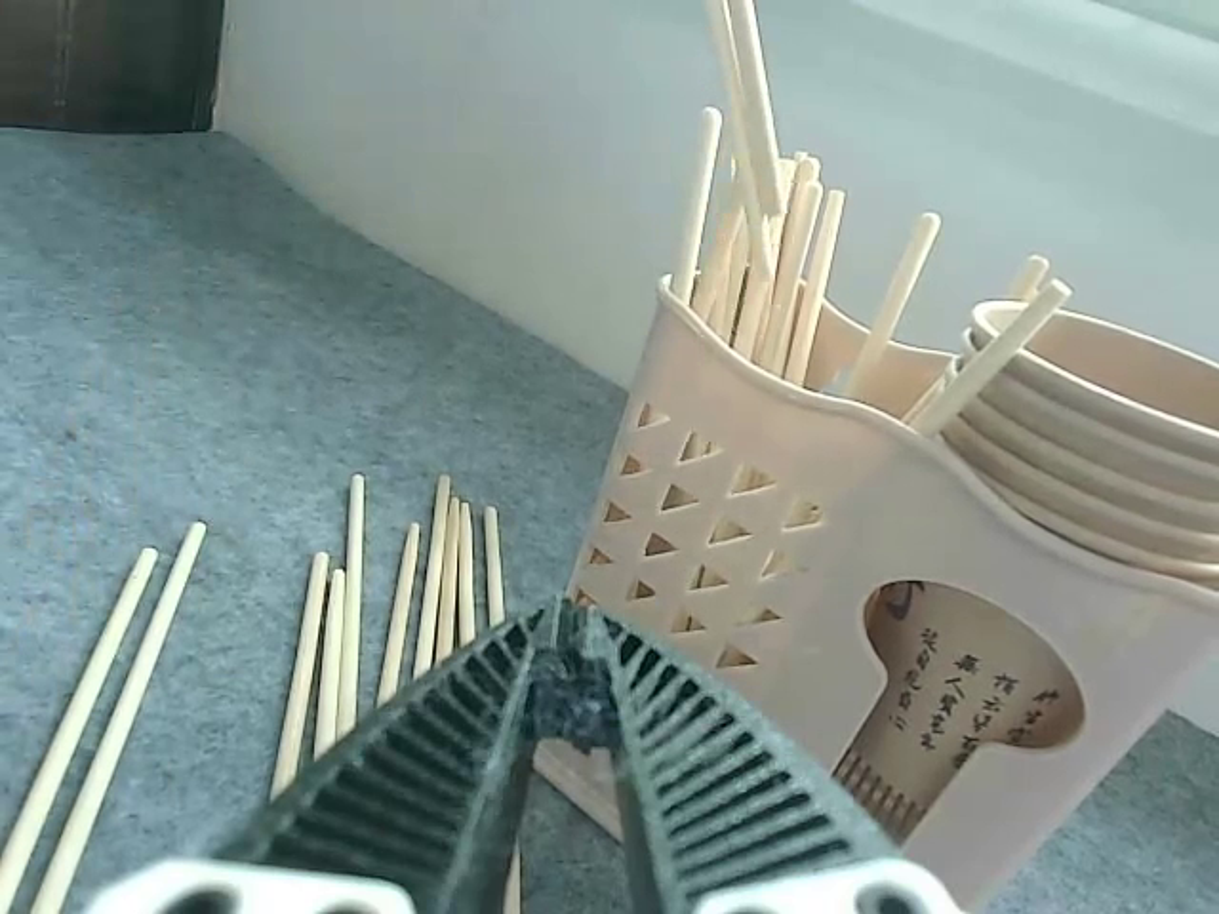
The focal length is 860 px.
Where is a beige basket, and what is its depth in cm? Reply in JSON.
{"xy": [764, 503], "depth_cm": 20.4}
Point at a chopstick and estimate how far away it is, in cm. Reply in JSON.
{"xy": [31, 819], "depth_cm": 20.6}
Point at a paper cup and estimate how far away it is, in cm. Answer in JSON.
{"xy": [976, 676], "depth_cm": 19.5}
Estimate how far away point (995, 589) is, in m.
0.178
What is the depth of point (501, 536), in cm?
36.9
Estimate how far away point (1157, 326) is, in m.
0.393
